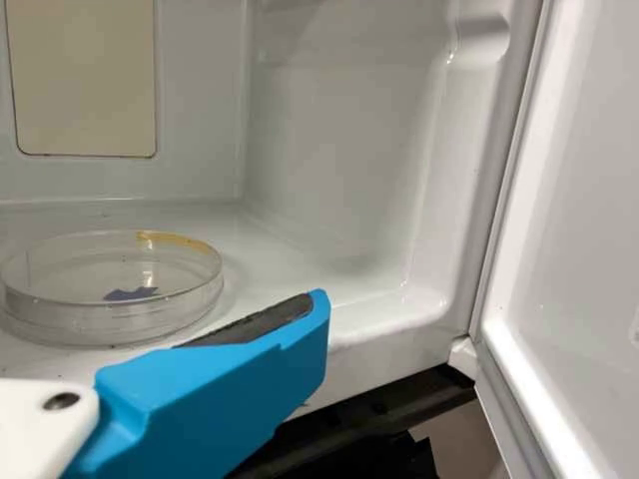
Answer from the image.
[request] I'm trying to tell which is farther from the camera, the spot at 272,293 or the spot at 67,142. Format: JSON
[reply] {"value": "spot at 67,142"}
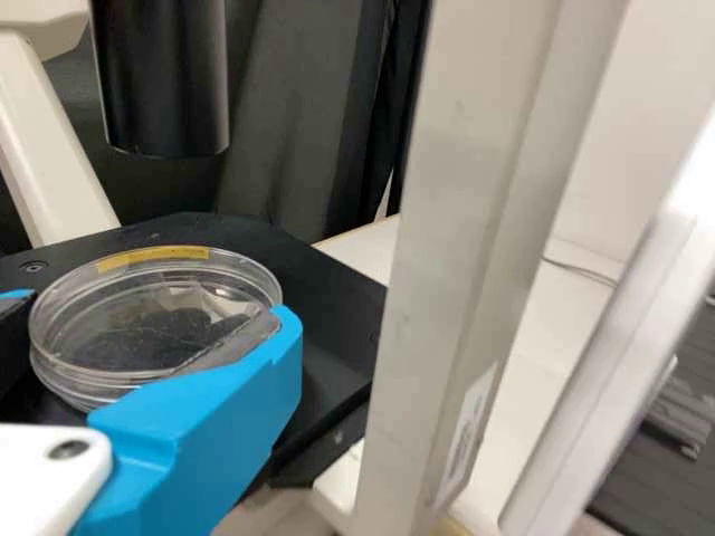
[request] I'm trying to tell which is farther from the camera, the spot at 664,401 or the spot at 436,408. Format: JSON
[reply] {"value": "spot at 664,401"}
